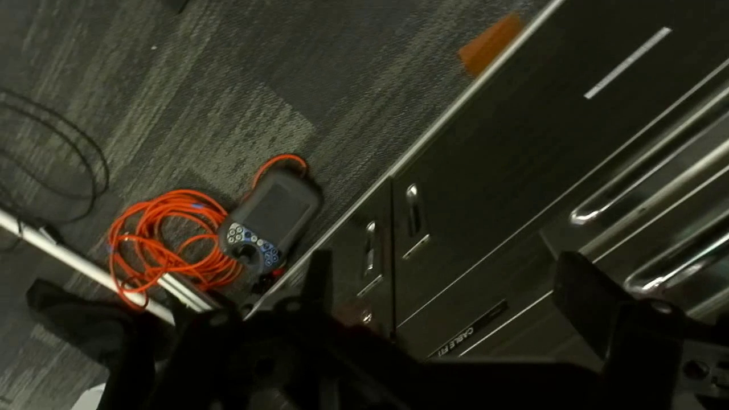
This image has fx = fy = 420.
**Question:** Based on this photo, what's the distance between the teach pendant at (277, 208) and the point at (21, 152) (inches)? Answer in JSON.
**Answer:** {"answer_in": 23.5}

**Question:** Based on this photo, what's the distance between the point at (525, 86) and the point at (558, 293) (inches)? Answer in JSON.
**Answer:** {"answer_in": 21.8}

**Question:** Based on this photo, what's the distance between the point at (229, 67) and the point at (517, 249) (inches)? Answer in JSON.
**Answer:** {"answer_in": 28.9}

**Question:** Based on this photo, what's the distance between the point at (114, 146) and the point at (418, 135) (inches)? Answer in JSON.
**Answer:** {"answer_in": 27.6}

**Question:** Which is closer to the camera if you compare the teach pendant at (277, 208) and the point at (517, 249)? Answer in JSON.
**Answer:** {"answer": "point at (517, 249)"}

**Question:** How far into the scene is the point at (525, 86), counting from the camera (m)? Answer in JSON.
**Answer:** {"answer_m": 0.639}

